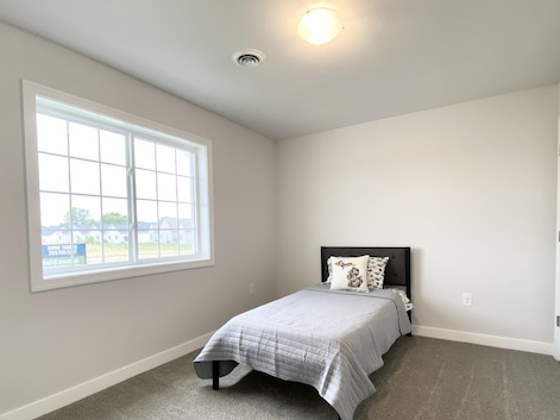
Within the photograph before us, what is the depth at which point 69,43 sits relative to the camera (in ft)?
6.98

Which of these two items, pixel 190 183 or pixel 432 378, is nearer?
pixel 432 378

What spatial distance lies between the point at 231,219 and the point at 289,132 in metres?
1.31

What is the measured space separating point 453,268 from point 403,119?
5.27 ft

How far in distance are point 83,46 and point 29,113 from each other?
0.57 m

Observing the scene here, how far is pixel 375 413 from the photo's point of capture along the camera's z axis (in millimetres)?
1835

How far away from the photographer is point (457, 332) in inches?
119

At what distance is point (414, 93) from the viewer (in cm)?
289

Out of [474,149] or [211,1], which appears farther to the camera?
[474,149]

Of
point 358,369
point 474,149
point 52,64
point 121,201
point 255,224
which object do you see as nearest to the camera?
point 358,369

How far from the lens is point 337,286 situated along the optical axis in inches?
124

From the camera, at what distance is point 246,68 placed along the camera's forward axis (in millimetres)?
2428

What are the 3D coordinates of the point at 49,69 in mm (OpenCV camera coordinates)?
(-1475, -883, 2096)

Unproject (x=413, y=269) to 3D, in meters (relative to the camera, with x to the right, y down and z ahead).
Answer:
(1.39, 0.64, 3.27)

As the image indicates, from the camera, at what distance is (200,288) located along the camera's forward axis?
3028 millimetres

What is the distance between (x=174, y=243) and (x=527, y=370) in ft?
10.2

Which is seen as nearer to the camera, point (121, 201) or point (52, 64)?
point (52, 64)

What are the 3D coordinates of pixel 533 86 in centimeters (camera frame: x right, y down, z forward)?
(216, -104, 280)

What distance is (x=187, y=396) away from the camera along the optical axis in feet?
6.75

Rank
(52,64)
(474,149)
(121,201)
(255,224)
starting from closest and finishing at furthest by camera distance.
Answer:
1. (52,64)
2. (121,201)
3. (474,149)
4. (255,224)

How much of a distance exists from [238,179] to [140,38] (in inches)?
68.4

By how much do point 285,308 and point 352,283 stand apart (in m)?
0.94

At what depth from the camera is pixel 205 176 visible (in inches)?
126
